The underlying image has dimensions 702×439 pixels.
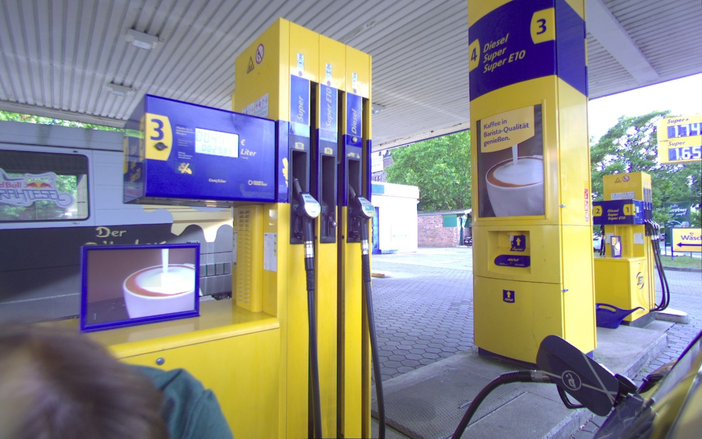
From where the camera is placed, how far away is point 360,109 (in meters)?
1.95

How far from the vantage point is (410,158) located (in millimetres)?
40195

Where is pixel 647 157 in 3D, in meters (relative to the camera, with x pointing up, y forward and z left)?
(3.38, 21.96, -18.21)

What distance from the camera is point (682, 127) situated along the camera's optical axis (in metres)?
16.3

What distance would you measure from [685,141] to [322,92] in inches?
843

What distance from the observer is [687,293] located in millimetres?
9208

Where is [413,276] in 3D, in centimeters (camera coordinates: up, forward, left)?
(-184, 1140, -211)

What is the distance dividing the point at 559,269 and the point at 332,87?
15.9 metres

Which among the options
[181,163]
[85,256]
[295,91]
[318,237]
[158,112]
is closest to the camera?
[158,112]

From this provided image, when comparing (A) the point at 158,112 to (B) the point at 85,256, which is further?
(B) the point at 85,256

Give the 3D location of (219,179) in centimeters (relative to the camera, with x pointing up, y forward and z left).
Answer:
(12, 125, 43)

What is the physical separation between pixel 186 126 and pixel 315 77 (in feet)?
1.74

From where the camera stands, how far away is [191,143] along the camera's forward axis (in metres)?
1.23

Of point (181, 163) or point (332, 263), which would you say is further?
point (332, 263)

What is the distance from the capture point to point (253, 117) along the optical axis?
1.36m

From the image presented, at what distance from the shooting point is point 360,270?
36.1 feet

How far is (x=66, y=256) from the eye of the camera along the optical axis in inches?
167

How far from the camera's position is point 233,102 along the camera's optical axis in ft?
4.33

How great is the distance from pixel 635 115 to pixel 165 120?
29103mm

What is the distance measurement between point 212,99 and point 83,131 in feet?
14.1

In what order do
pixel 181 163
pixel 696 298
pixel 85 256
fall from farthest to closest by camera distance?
1. pixel 696 298
2. pixel 85 256
3. pixel 181 163

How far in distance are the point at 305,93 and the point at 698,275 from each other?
1814cm

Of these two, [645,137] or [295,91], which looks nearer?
[295,91]
